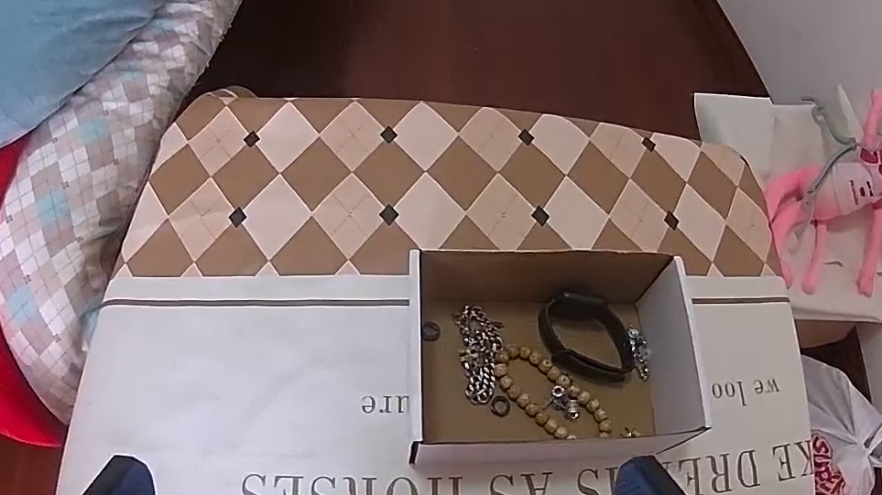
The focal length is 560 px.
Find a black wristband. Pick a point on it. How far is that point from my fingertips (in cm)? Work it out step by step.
Where the fingertips would meet: pixel (379, 443), depth ≈ 13.1 cm
Black wristband: pixel (567, 305), depth ≈ 37.1 cm
Forward = object depth − fingertip depth = 37.1 − 13.1 = 24.0 cm
Right of the fingertips ≈ 12.8 cm
Down from the fingertips ≈ -2.9 cm
Distance = √(forward² + right² + down²) = √(24.0² + 12.8² + (-2.9)²) = 27.4 cm
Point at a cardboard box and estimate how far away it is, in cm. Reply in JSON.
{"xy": [669, 408], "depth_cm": 33.8}
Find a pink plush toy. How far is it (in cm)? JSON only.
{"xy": [836, 198], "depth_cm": 67.7}
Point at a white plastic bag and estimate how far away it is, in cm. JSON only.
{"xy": [846, 428], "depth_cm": 60.3}
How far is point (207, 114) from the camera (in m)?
0.490
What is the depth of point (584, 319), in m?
0.388
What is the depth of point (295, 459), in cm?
35.5
